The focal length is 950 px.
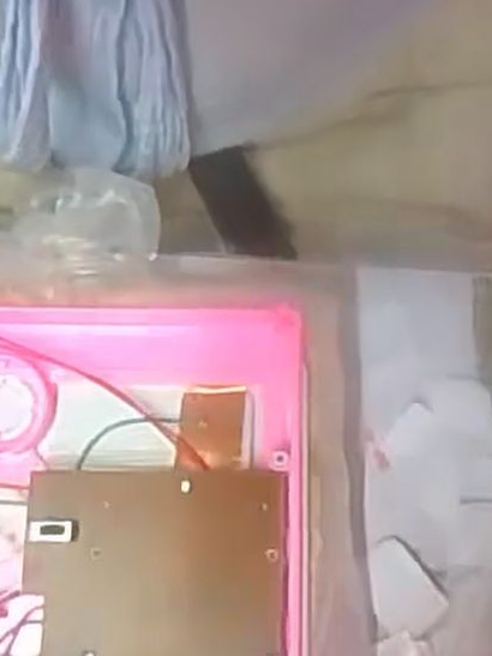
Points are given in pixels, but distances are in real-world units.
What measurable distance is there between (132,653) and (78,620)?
0.058ft

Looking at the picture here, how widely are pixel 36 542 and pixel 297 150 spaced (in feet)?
0.673

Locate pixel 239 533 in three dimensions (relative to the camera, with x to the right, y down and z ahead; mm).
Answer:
(-2, 59, 278)

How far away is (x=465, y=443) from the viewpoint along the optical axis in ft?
1.054

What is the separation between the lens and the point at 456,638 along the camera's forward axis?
0.302 meters

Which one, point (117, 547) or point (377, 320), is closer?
point (117, 547)

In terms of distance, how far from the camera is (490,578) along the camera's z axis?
307 millimetres

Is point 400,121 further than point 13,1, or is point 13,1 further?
point 400,121

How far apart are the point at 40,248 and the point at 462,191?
22.0 cm

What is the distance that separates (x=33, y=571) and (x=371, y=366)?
0.129 metres

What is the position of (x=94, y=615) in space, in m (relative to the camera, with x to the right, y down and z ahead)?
(-0.043, 0.081, 0.273)

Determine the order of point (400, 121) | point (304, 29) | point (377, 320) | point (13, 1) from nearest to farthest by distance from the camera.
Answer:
point (13, 1), point (304, 29), point (377, 320), point (400, 121)

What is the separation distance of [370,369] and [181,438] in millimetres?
74

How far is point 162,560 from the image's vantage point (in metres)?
0.277

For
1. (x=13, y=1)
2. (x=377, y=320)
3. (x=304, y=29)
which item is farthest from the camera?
(x=377, y=320)

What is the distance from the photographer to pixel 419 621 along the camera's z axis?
0.302m

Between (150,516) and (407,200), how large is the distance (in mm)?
204

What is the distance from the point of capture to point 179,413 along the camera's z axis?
29.6cm

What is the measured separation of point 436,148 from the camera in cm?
43.1

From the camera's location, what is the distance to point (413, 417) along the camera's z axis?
0.324 m

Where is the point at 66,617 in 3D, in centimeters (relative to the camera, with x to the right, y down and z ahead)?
(-5.1, 8.2, 27.3)

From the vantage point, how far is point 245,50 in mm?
292
